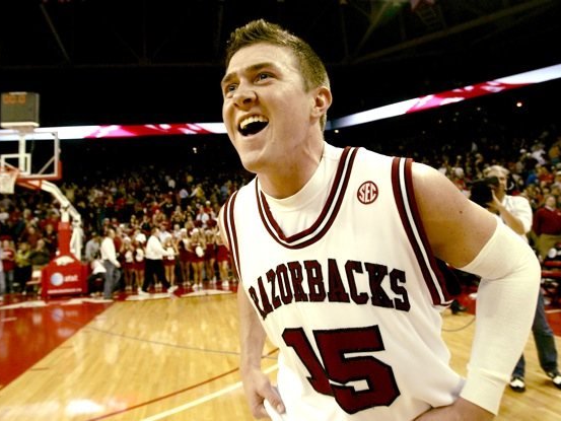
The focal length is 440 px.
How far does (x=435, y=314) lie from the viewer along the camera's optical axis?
1127 mm

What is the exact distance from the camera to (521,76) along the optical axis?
13444 mm

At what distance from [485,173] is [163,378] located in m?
3.47

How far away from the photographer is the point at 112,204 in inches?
651

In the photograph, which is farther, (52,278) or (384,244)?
(52,278)

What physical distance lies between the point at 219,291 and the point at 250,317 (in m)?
9.35

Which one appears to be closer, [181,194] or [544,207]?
[544,207]

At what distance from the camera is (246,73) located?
115 centimetres

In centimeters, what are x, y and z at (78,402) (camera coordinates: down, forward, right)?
(162, 368, -170)

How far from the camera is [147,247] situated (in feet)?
35.4

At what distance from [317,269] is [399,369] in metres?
0.32

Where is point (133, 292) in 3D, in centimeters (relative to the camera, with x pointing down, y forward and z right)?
(213, 1131, -381)

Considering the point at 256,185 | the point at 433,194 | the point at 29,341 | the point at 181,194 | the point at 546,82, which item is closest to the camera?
the point at 433,194

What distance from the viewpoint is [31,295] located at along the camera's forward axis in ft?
36.2

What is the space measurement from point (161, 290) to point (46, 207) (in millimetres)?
7063

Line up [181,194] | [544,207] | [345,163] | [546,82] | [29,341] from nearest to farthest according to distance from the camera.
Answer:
[345,163] < [29,341] < [544,207] < [546,82] < [181,194]

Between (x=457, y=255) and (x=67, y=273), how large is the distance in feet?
35.0

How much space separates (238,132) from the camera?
3.85 feet

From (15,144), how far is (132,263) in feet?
33.0

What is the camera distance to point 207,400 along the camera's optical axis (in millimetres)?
3612

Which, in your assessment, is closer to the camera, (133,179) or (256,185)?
(256,185)

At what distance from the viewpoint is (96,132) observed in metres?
16.0

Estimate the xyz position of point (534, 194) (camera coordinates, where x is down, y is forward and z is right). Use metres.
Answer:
(-0.36, 9.55, 5.56)
